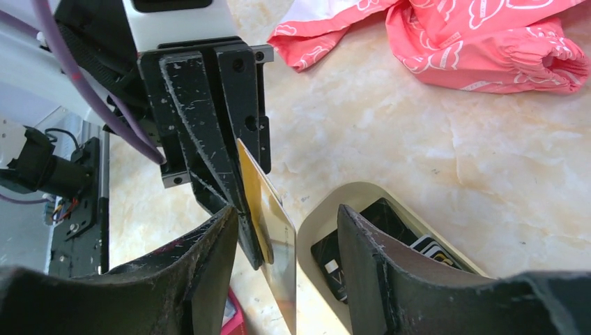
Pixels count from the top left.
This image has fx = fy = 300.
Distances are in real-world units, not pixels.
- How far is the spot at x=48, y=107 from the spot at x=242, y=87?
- Approximately 32.3 in.
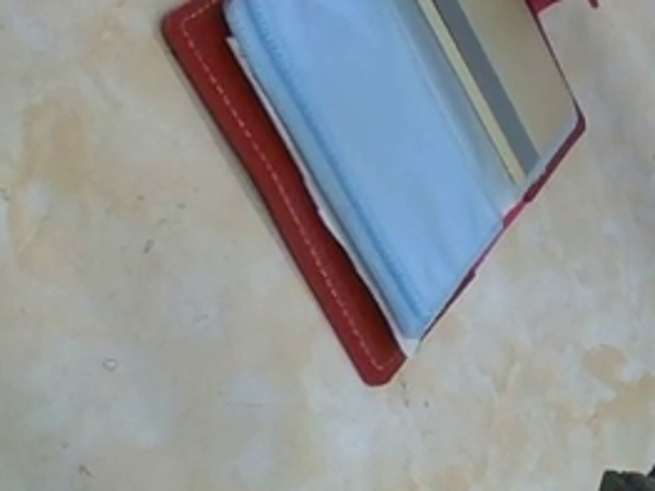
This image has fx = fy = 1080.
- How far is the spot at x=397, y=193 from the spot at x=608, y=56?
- Approximately 7.0 in.
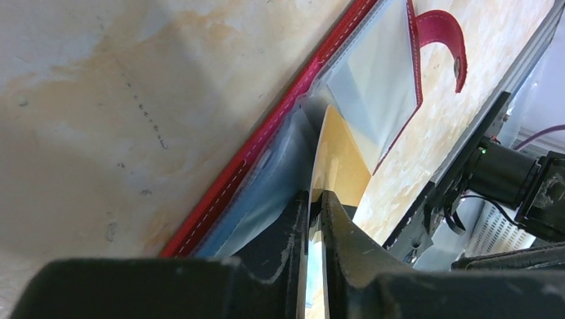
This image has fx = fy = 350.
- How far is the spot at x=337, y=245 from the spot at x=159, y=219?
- Approximately 2.1 in.
